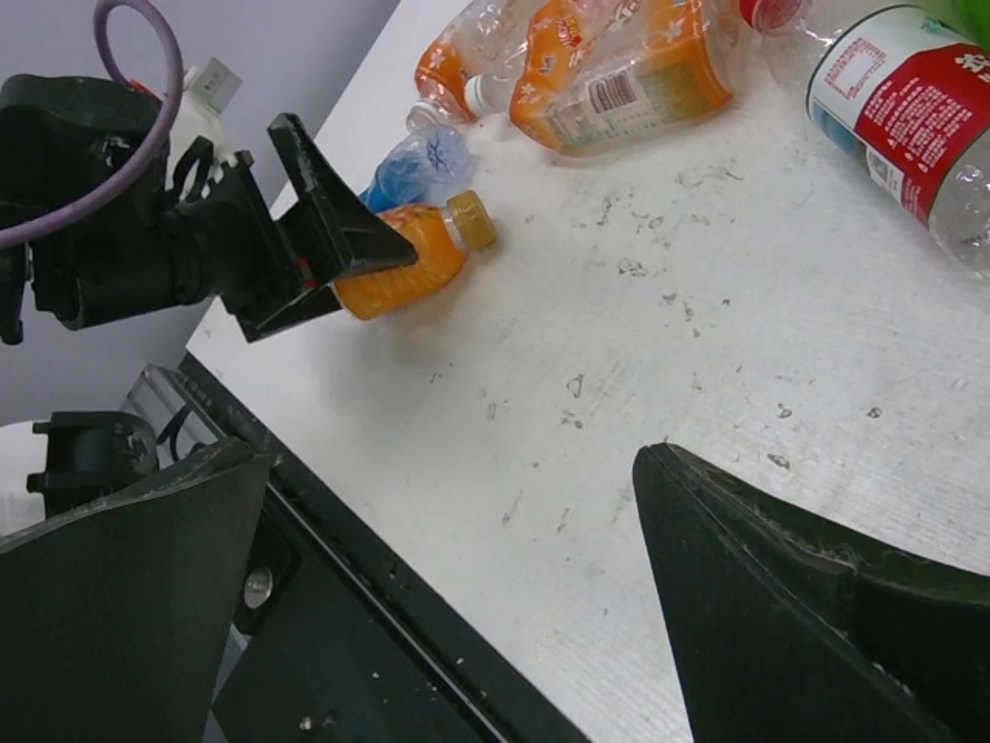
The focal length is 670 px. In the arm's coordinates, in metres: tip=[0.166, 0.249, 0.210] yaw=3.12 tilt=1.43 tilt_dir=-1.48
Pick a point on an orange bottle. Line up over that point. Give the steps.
Orange bottle: pixel (449, 231)
Going straight down, the gripper lands at: (743, 598)
Offset right in the image ≈ -0.138 m
Offset up in the image ≈ 0.258 m
Image right, in the arm's axes = (cos(yaw), sin(yaw)) = (cos(3.12), sin(3.12)) = (-1.000, 0.022)
Image up, in the arm's axes = (-sin(yaw), cos(yaw)) = (-0.022, -1.000)
Move = offset right · image right + offset up · image up = -0.138 · (-1.000, 0.022) + 0.258 · (-0.022, -1.000) = (0.132, -0.261) m
Target = tip + move = (0.166, 0.249) + (0.132, -0.261) = (0.298, -0.012) m
Length of the move = √(0.132² + (-0.261)²) = 0.292 m
Lined up already (within 0.02 m)? 0.292 ≥ 0.02, so no
